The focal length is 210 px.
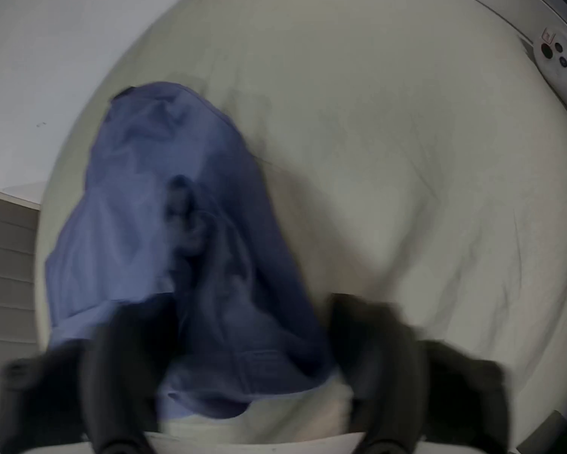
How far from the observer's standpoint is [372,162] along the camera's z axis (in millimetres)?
110

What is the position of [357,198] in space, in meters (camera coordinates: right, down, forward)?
(0.040, -0.014, 0.110)

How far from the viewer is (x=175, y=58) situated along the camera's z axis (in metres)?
0.23

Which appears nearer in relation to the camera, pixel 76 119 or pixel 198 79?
pixel 198 79

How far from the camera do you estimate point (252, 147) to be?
142 millimetres

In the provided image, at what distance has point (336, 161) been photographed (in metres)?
0.12

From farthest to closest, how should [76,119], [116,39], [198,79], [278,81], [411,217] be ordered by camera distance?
[76,119] > [116,39] > [198,79] > [278,81] > [411,217]

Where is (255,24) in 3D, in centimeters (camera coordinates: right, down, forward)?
(-2.3, -23.5, 17.4)

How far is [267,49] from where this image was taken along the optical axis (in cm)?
15.6

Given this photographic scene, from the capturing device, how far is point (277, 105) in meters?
0.14

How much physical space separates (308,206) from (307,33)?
0.546ft

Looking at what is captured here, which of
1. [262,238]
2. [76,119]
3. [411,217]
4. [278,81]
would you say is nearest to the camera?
[411,217]

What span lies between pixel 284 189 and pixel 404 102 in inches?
3.76

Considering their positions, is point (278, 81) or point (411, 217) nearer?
point (411, 217)

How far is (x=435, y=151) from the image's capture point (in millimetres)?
97

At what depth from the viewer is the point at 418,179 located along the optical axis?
0.326 ft

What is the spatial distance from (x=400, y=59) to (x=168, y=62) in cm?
32.7

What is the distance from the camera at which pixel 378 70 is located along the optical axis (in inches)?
4.53

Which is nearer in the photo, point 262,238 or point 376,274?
point 376,274

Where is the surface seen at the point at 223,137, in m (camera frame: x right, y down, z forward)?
(-0.042, -0.064, 0.140)

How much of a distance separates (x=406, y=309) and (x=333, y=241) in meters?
0.05

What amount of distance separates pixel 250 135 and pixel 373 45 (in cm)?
12.5

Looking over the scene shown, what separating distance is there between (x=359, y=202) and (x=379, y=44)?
0.13 metres
